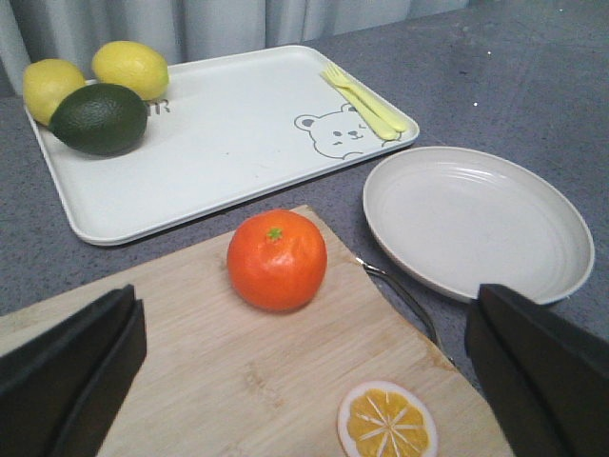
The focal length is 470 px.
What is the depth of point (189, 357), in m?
0.299
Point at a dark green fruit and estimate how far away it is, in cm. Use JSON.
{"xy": [100, 119], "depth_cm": 42.3}
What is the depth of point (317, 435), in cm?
27.2
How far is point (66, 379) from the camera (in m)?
0.073
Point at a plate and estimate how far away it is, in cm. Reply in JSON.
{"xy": [466, 219], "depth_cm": 44.4}
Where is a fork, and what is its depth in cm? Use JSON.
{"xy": [339, 80], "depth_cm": 61.3}
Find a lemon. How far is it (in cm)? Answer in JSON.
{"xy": [129, 64], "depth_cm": 49.5}
